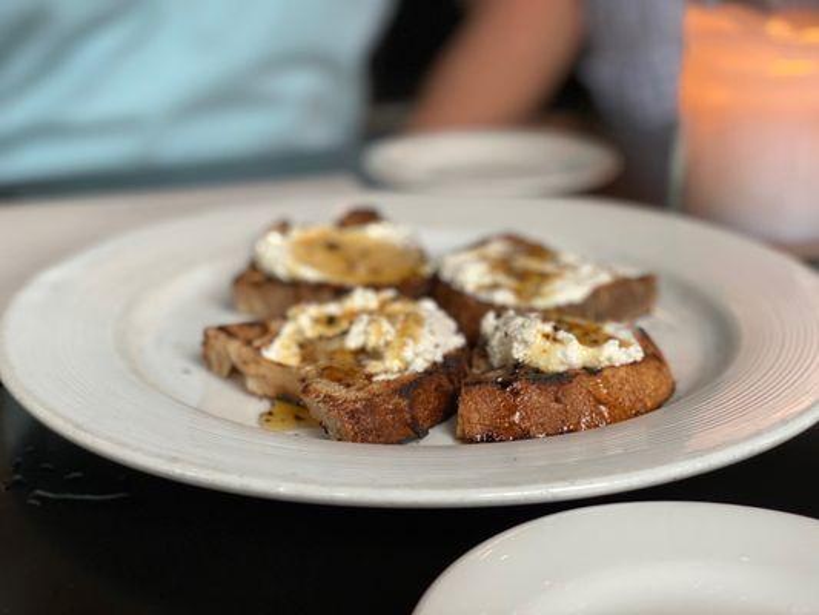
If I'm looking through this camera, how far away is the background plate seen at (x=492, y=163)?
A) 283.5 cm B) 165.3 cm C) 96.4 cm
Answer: C)
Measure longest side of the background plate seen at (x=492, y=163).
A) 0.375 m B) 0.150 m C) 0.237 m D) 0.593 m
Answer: B)
